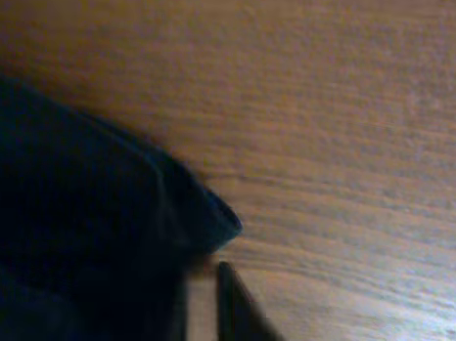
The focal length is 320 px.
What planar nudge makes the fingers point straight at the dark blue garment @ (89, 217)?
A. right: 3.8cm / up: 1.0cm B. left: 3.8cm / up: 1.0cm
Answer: B. left: 3.8cm / up: 1.0cm
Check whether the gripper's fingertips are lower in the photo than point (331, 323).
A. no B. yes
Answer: A. no
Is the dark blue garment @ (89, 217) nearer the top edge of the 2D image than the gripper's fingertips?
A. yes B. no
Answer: A. yes
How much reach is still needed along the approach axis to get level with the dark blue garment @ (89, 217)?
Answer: 1.7cm
